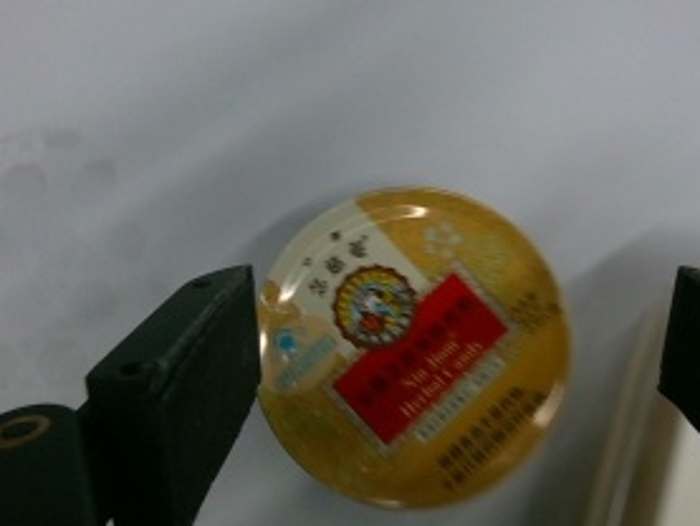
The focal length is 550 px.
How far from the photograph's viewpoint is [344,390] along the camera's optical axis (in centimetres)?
12.0

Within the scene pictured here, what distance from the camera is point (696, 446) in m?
0.134

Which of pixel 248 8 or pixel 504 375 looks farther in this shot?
pixel 248 8

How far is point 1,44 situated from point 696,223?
7.66 inches

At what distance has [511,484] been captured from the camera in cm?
13.8

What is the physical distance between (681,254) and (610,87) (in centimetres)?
4.9

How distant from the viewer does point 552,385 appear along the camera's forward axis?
116mm

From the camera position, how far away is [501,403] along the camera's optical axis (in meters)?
0.117

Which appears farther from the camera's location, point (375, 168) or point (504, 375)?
point (375, 168)

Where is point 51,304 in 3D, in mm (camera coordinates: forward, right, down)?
(155, -78, 11)

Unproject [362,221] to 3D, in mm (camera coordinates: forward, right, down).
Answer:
(122, 3, -9)

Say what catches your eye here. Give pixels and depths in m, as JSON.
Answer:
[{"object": "shallow white tray", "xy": [688, 496], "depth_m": 0.134}, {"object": "small round tin", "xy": [413, 345], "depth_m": 0.120}]

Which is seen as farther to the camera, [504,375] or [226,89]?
[226,89]

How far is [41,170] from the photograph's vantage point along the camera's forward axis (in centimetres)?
15.7

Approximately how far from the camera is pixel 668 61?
14.1 cm

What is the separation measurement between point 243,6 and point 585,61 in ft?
0.310

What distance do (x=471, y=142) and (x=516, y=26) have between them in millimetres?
35

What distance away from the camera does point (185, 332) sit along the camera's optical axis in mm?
76
